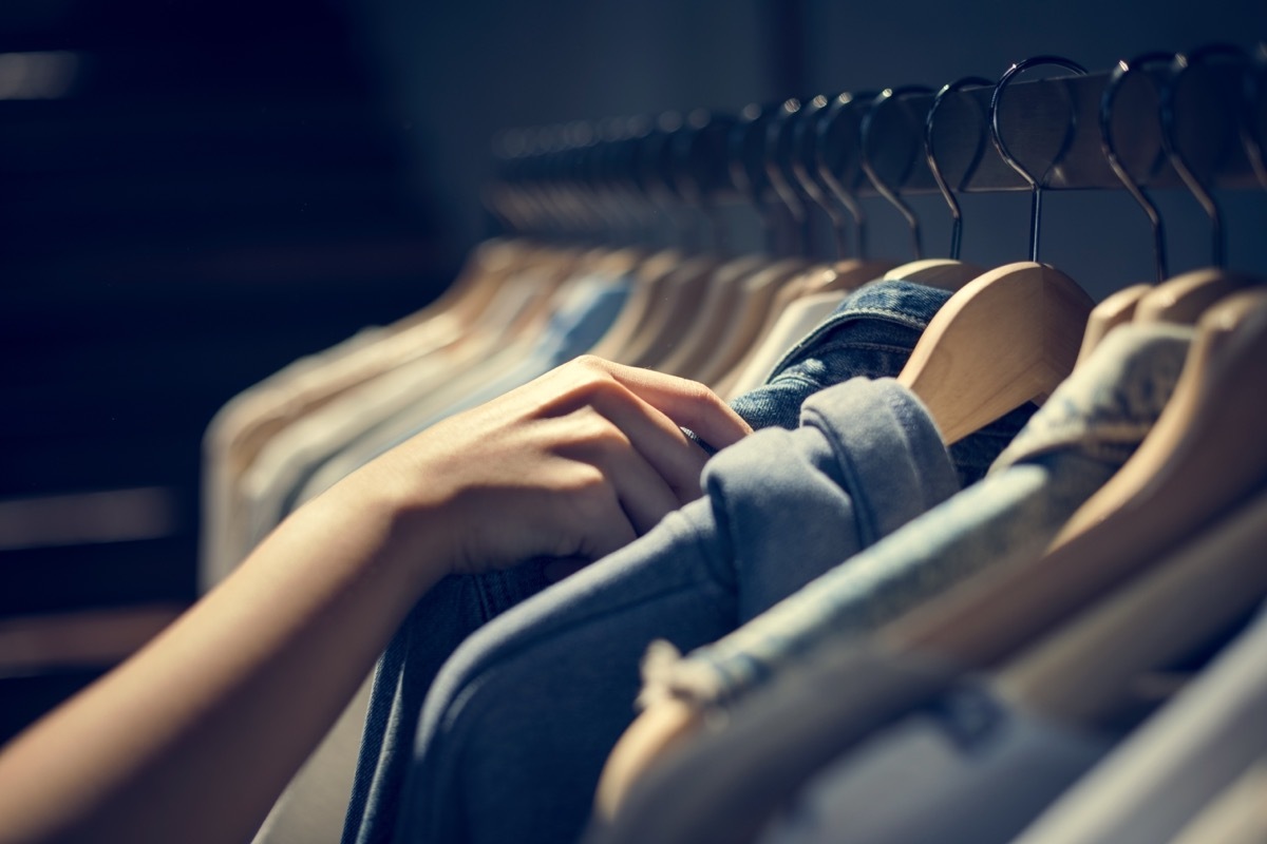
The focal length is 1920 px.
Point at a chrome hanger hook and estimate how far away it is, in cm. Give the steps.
Pixel: (1115, 158)
Edge pixels: (1117, 62), (1158, 283)
Apparent size = sqrt((1158 - 1117)**2 + (283 - 62)**2) = 225 px
Real size ~ 8.7 cm
Distance = focal length * real size / apparent size = 1920 * 8.7 / 225 = 74.2 cm
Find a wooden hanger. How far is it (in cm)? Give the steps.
Pixel: (1000, 322)
Edge pixels: (965, 436), (1064, 59)
Apparent size = sqrt((1064 - 965)**2 + (436 - 59)**2) = 390 px
Real size ~ 15.3 cm
Distance = focal length * real size / apparent size = 1920 * 15.3 / 390 = 75.3 cm
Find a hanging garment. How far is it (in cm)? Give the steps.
Pixel: (965, 519)
Edge pixels: (699, 702), (1190, 337)
Apparent size = sqrt((1190 - 699)**2 + (702 - 337)**2) = 612 px
Real size ~ 19.5 cm
Distance = focal length * real size / apparent size = 1920 * 19.5 / 612 = 61.2 cm
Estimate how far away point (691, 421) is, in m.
0.751
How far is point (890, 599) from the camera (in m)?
0.594
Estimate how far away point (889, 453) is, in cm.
65.9
